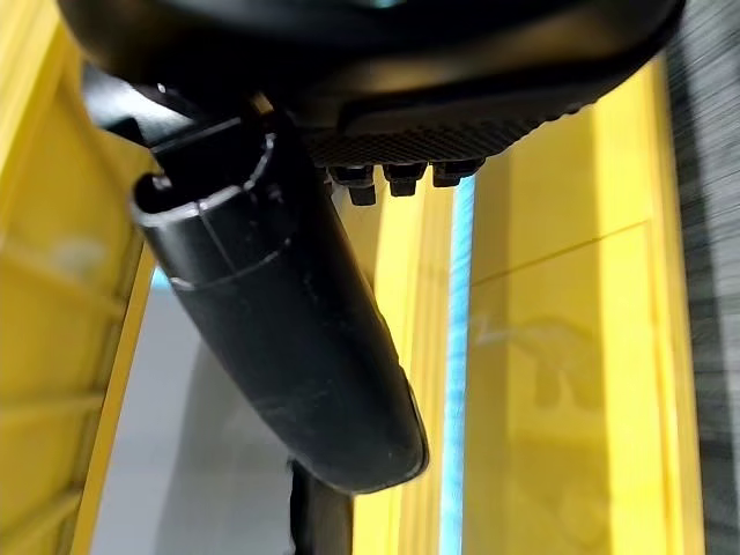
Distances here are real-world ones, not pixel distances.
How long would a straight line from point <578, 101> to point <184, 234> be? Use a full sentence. In the real scene, point <578, 101> and point <184, 234> are separated by 66 millimetres, point to point.
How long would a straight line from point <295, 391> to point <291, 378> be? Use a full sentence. In the real scene, point <295, 391> and point <291, 378> are separated by 4 millimetres, point to point.
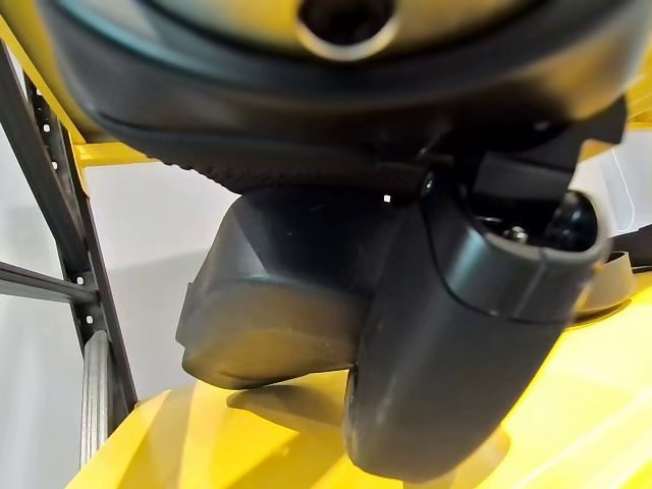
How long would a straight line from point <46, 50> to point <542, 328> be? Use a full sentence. In the real scene, point <46, 50> and point <542, 328> are separated by 378 millimetres, point to point.
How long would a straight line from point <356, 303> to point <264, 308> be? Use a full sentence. In the real scene, point <356, 303> and point <264, 308> are separated by 26 millimetres, point to point.
